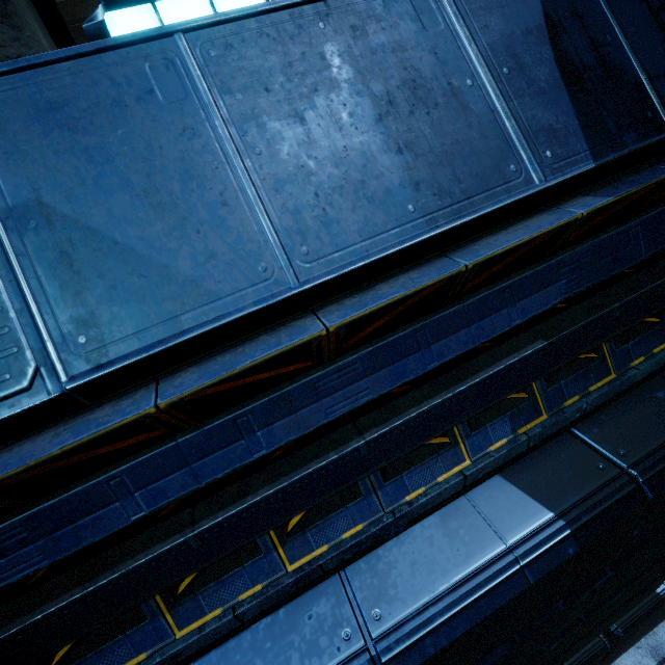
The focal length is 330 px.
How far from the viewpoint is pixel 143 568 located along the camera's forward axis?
1144 millimetres

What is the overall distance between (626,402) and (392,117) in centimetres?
212

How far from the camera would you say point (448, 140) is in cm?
113

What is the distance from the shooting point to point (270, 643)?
1.48 meters

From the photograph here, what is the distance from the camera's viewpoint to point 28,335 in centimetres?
86

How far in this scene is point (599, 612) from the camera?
282 centimetres

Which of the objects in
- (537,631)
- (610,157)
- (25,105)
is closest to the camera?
(25,105)

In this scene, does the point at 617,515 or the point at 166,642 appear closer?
the point at 166,642

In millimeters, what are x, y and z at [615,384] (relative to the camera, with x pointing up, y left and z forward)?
(-301, -1626, 1909)

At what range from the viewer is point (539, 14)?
1269 millimetres

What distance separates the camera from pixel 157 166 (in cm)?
97

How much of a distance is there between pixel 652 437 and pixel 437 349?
1.51 m

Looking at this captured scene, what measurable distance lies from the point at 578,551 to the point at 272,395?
1.64 m

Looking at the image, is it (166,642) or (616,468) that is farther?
(616,468)

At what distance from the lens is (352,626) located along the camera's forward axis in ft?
4.80

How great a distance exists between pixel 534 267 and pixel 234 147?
3.92 ft

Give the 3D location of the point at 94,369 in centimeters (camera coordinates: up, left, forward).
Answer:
(-10, 63, 87)

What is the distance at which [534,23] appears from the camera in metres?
1.26

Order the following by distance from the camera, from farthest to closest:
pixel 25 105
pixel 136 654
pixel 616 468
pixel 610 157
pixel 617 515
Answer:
1. pixel 616 468
2. pixel 617 515
3. pixel 136 654
4. pixel 610 157
5. pixel 25 105

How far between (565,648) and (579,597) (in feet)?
6.06

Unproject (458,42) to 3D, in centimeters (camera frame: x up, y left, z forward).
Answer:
(104, -45, 119)

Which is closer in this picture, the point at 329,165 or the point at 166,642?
the point at 329,165

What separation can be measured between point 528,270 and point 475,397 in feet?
1.86
